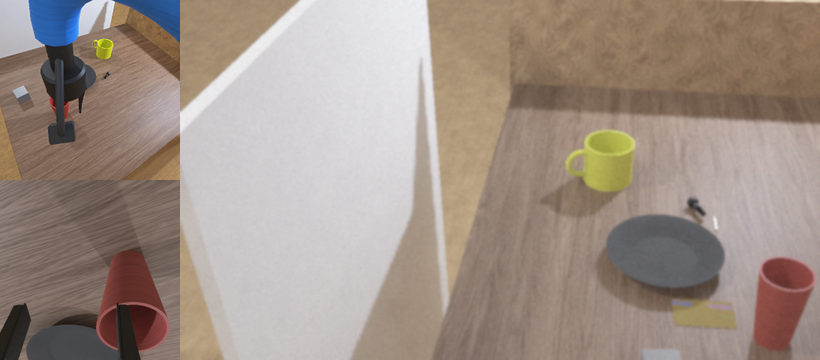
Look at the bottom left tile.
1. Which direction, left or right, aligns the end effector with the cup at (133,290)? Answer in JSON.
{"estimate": "right"}
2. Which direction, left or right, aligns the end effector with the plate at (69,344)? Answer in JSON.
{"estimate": "left"}
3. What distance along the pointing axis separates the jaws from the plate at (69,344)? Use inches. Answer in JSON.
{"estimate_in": 6.4}
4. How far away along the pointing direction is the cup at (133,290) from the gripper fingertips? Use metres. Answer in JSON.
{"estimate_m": 0.079}
